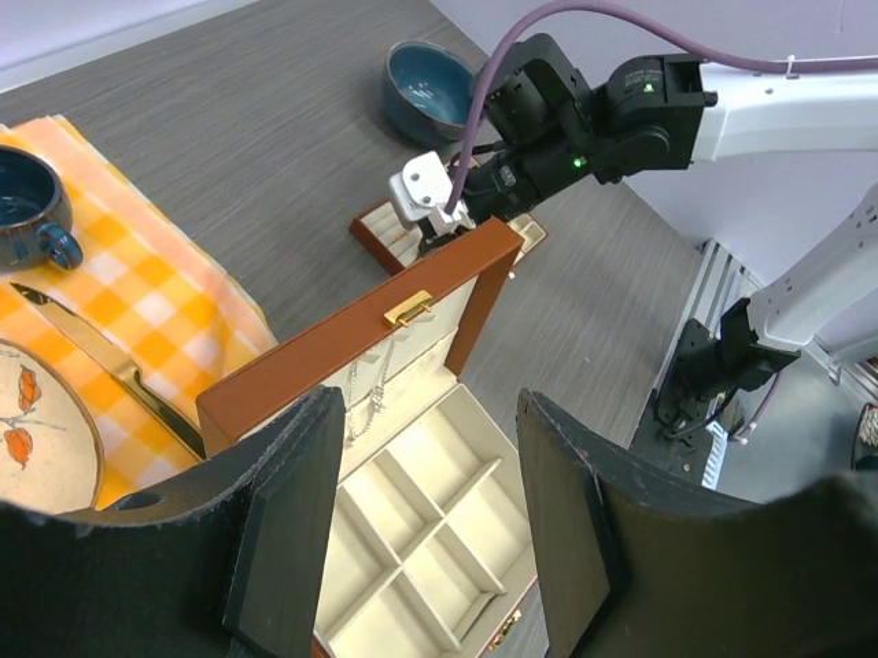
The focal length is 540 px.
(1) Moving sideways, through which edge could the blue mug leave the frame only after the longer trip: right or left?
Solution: right
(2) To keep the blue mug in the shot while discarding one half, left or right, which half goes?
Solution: right
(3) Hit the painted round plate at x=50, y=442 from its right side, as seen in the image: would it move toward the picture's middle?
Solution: no
